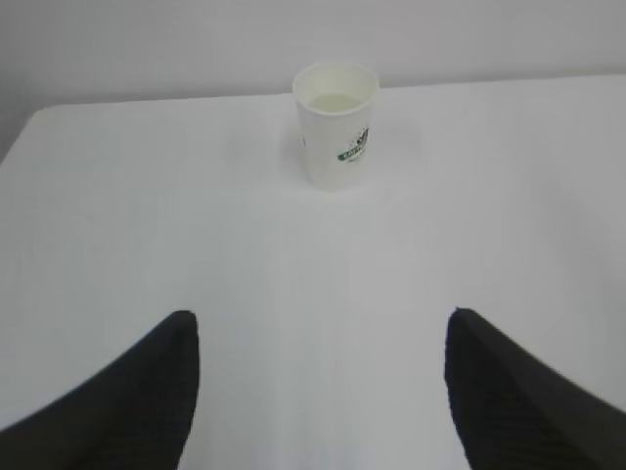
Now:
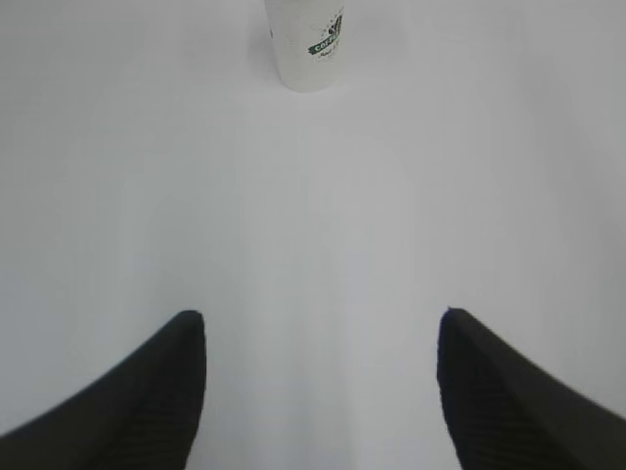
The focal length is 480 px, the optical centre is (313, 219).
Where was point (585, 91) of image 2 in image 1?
[602, 198]
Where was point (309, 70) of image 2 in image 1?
[337, 173]
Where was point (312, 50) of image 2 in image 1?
[341, 157]
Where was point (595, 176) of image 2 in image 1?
[617, 283]
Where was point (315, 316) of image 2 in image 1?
[340, 418]
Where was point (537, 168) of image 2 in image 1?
[559, 273]
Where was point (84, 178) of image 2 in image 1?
[124, 270]
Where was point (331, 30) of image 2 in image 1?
[358, 141]
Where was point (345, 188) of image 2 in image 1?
[370, 286]
